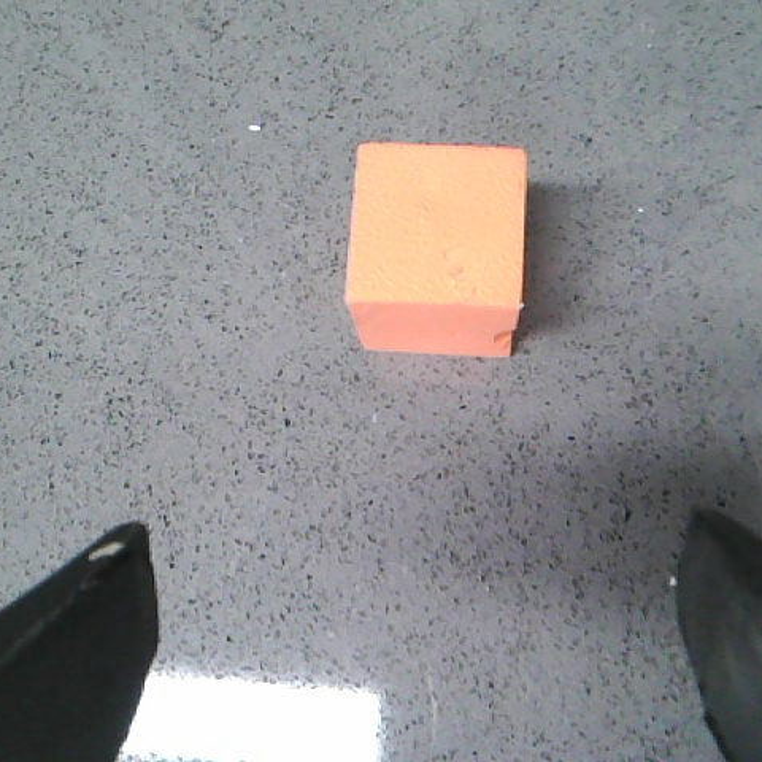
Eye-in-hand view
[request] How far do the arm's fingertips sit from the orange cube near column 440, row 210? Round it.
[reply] roughly 18 centimeters
